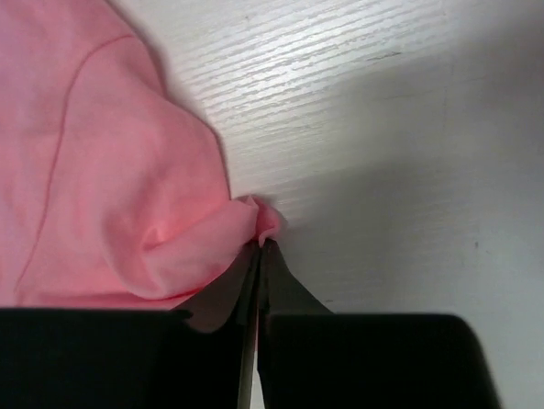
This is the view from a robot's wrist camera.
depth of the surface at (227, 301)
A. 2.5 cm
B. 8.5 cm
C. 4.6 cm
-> B. 8.5 cm
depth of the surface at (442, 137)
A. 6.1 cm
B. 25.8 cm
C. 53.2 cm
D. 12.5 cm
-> D. 12.5 cm
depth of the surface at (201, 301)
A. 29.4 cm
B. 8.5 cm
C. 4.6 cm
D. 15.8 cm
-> B. 8.5 cm
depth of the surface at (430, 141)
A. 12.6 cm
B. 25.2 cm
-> A. 12.6 cm
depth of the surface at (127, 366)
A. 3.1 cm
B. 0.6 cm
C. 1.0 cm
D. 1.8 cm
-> A. 3.1 cm
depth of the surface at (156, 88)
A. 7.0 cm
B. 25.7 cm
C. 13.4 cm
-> C. 13.4 cm
